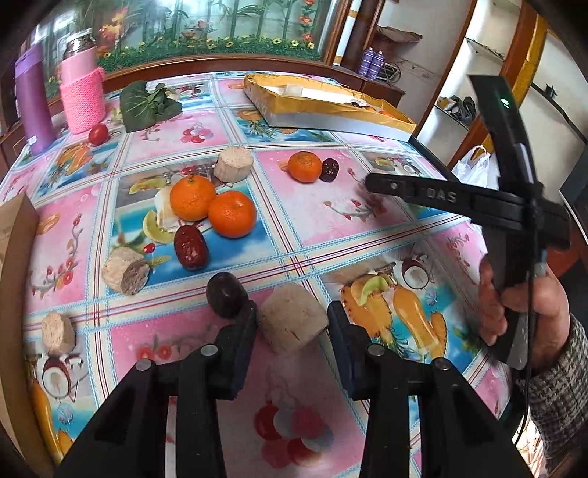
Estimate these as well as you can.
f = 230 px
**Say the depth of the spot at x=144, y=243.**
Measured from the camera, the spot at x=144, y=243 is 0.139 metres away.

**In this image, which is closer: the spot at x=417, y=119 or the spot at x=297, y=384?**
The spot at x=417, y=119 and the spot at x=297, y=384 differ in depth, and the closer of them is the spot at x=297, y=384.

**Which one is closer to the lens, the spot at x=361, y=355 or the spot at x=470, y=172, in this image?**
The nearer to the camera, of the spot at x=361, y=355 and the spot at x=470, y=172, is the spot at x=361, y=355.

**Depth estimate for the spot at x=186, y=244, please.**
As far as I can tell, the spot at x=186, y=244 is 0.129 metres from the camera.

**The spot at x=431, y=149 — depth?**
The camera sees the spot at x=431, y=149 at a depth of 1.138 metres.

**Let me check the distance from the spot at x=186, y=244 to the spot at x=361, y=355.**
The distance from the spot at x=186, y=244 to the spot at x=361, y=355 is 0.114 metres.

